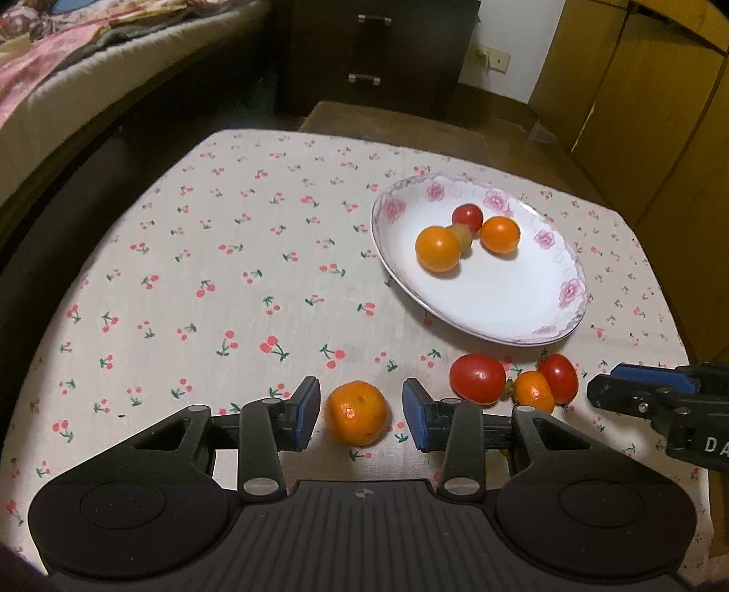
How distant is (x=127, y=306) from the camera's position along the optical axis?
204mm

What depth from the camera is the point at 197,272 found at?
233mm

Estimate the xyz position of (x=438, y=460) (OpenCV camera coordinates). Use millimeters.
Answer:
(44, 90, 183)

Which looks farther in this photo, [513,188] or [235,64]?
[235,64]

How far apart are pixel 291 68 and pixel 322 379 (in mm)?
999

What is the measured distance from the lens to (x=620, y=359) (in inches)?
9.62

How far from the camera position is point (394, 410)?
19.9 cm

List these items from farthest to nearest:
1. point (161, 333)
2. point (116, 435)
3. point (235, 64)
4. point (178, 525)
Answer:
point (235, 64), point (161, 333), point (116, 435), point (178, 525)

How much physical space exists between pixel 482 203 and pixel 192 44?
1.602 feet

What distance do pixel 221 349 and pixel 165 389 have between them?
4.5 centimetres

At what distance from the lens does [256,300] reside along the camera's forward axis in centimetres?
22.8

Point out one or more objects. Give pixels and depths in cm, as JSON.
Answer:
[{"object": "loose mandarin", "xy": [357, 414], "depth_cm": 16.8}, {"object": "cherry-print tablecloth", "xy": [205, 273], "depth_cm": 23.4}]

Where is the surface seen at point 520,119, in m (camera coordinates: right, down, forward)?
(0.718, -0.858, 1.267)

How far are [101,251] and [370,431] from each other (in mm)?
266

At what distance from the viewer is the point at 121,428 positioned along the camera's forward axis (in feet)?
0.516

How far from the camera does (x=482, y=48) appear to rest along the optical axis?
1.045 meters

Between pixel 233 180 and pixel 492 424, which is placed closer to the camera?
pixel 492 424

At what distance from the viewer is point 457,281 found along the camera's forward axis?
26.1 cm
